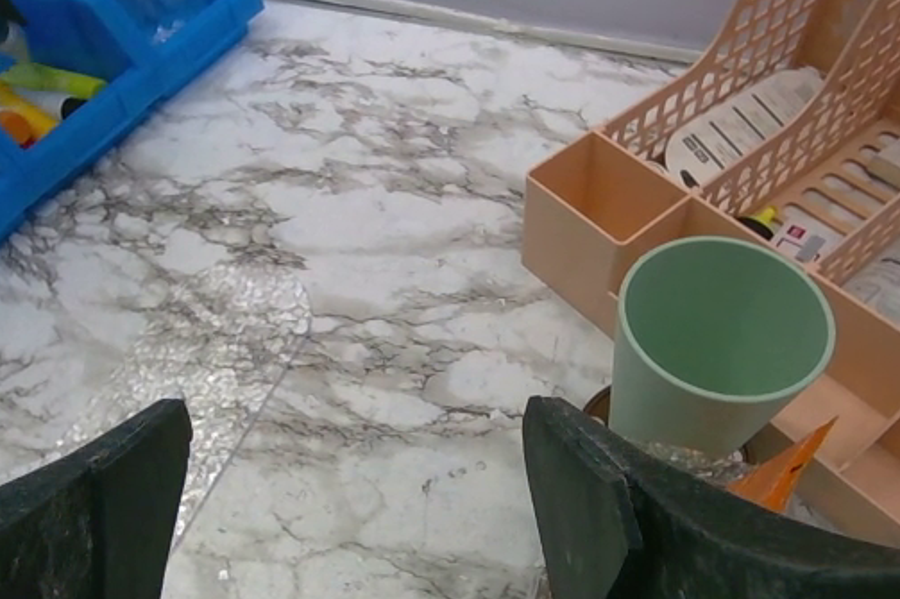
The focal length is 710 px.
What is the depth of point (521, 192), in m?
0.566
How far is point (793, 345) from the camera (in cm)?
31.6
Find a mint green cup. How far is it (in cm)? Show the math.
Location: (725, 333)
Endpoints: (714, 456), (734, 241)
Size in pixels = sqrt((734 - 714)^2 + (456 - 241)^2) = 216 px
Real size: about 9.9 cm
Distance = focal length * real size / size in pixels = 710 * 9.9 / 216 = 32.5 cm
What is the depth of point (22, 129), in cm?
60.9
